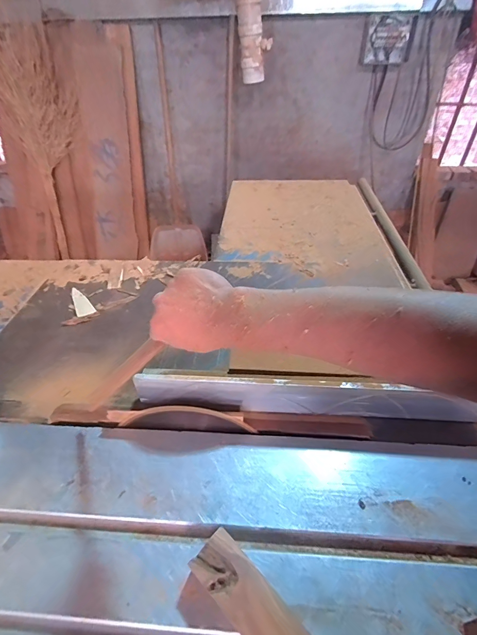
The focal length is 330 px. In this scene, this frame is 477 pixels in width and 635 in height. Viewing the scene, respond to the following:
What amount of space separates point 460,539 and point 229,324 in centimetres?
44.0

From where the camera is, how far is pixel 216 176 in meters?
2.191

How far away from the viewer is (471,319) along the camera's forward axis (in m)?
0.219

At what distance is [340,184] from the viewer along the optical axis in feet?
4.393

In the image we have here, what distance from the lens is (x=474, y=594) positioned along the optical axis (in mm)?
397

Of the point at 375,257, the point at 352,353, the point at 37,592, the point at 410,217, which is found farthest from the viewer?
the point at 410,217

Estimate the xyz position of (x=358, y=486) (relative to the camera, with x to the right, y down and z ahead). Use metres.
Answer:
(0.178, 0.251, 0.498)

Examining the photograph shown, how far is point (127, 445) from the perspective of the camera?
0.557m

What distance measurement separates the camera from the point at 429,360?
236 millimetres

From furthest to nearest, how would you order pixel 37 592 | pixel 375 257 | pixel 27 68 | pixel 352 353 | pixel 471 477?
pixel 27 68
pixel 375 257
pixel 471 477
pixel 37 592
pixel 352 353

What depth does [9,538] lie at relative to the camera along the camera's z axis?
46.0 centimetres

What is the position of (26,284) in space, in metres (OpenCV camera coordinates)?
(-0.585, -0.090, 0.921)

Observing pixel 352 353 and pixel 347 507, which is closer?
pixel 352 353

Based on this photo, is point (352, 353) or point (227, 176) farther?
point (227, 176)

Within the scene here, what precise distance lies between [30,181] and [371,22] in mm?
1995

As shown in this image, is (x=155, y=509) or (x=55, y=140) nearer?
(x=155, y=509)

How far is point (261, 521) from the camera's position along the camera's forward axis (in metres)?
0.467

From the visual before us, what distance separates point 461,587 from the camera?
403 mm

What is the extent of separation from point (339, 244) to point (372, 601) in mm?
873

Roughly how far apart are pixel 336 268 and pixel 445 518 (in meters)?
0.637

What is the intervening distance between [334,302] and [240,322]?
0.084 metres

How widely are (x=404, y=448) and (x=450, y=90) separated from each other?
2.109 m

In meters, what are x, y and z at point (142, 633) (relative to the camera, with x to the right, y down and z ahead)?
(-0.110, 0.361, 0.383)
